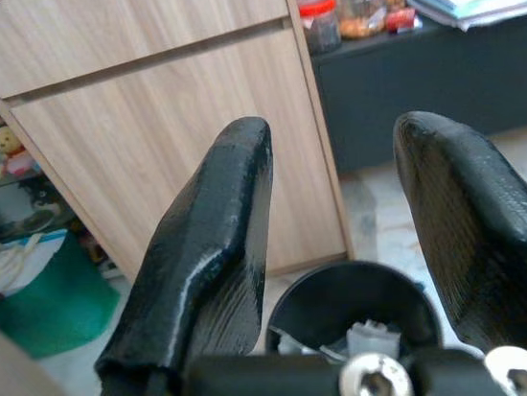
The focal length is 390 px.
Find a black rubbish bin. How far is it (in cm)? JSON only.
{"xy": [402, 307], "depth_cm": 76.1}
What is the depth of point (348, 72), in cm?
91.2
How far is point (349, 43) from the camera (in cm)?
92.8
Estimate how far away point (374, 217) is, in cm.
122.9
